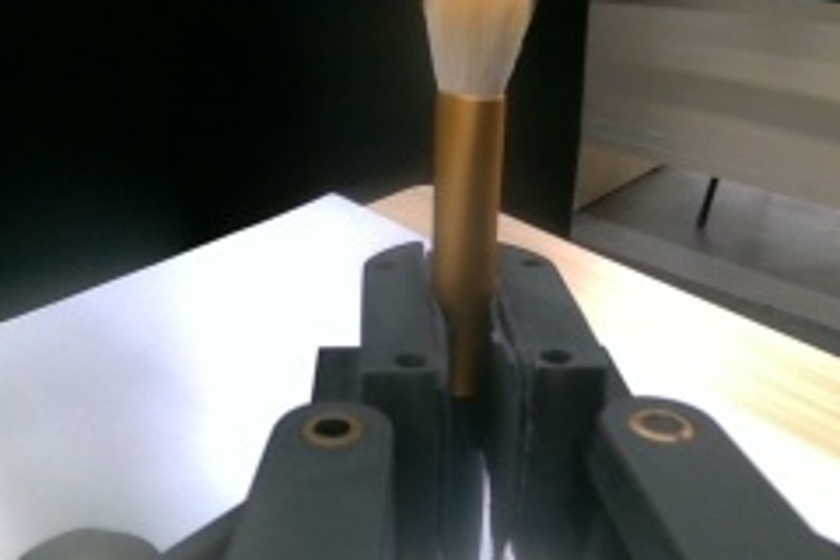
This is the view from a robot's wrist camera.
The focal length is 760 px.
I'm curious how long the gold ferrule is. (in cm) 3.4 cm
